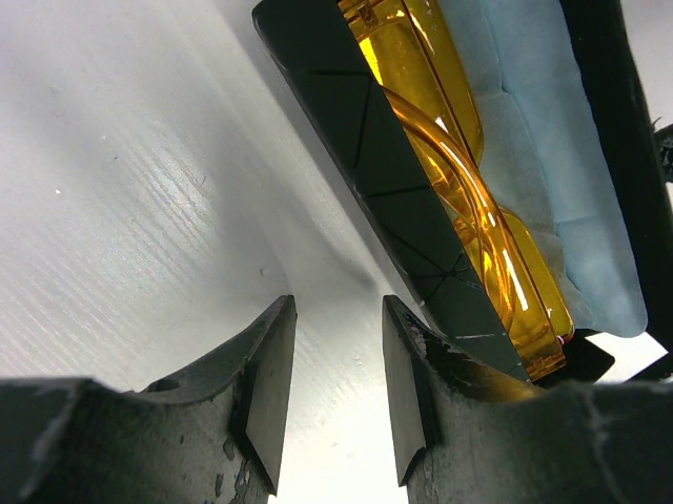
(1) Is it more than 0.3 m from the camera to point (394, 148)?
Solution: No
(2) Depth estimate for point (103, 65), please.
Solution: 0.115 m or so.
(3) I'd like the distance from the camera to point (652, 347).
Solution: Point (652, 347) sits about 0.194 m away.
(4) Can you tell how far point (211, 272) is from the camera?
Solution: Roughly 0.140 m.
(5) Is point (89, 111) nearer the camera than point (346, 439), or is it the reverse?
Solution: I'd say point (89, 111).
